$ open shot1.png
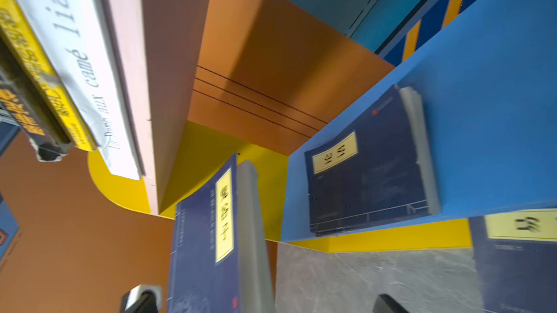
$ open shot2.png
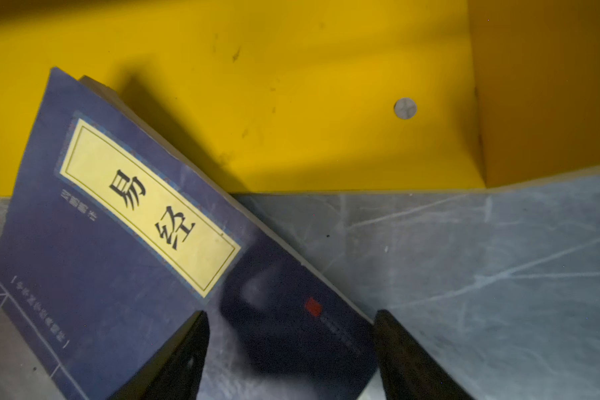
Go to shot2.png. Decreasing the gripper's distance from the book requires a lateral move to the left.
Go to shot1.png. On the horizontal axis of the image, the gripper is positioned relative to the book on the left.
